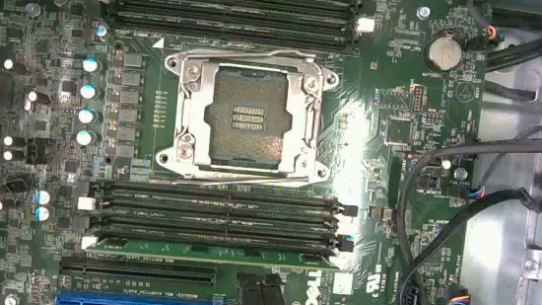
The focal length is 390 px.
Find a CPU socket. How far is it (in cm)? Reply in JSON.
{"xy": [247, 107], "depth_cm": 23.3}
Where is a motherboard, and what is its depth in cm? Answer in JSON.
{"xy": [210, 119], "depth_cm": 23.2}
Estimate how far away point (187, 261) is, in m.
0.234
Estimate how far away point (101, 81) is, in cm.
23.0
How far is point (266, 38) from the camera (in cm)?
23.3
